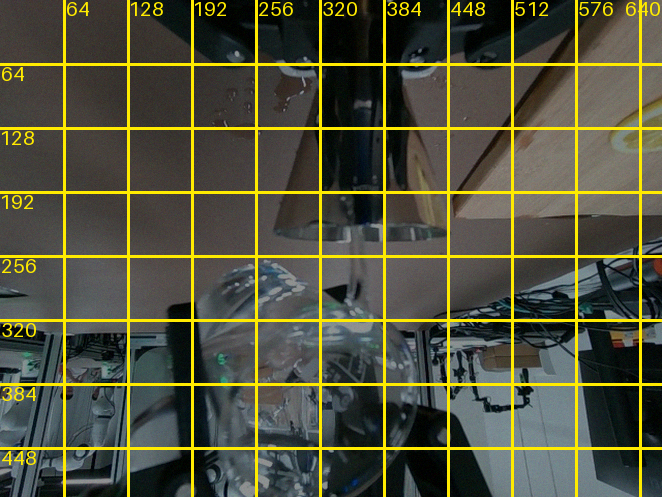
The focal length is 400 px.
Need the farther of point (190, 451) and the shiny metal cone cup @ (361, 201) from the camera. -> point (190, 451)
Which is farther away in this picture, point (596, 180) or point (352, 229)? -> point (596, 180)
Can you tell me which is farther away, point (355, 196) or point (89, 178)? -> point (89, 178)
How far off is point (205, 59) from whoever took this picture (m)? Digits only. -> 0.201
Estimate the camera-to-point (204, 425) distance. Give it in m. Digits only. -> 0.144
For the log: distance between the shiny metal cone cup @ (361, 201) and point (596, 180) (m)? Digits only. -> 0.281
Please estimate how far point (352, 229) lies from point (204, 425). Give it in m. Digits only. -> 0.089
